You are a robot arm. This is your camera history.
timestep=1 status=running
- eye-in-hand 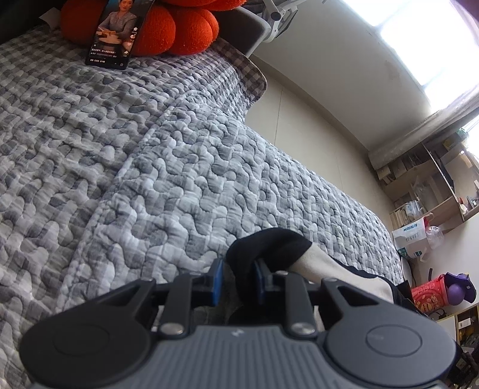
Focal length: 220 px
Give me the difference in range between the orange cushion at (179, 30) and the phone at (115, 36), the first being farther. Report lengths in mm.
77 millimetres

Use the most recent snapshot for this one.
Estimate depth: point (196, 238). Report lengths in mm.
189 millimetres

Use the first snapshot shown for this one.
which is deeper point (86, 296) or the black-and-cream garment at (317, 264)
the black-and-cream garment at (317, 264)

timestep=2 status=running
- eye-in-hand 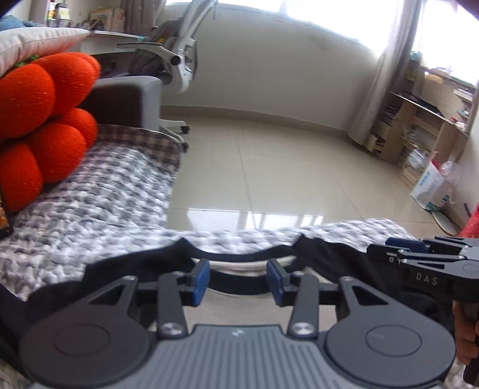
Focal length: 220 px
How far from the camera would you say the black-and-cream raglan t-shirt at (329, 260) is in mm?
246 millimetres

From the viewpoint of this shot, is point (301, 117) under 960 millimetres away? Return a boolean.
false

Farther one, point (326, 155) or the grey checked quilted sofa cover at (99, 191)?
point (326, 155)

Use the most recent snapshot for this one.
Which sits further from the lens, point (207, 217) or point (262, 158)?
point (262, 158)

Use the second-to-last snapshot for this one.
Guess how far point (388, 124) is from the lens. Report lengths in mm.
1891 millimetres

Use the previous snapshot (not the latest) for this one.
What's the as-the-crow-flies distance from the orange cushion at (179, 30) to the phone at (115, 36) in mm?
130 millimetres

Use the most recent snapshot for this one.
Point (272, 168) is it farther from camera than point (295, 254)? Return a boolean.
true

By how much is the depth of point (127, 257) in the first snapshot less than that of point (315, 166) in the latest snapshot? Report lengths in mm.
1306 millimetres

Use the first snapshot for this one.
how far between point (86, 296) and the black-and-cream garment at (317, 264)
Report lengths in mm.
175 millimetres

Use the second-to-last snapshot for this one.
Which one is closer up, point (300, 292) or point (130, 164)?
point (300, 292)

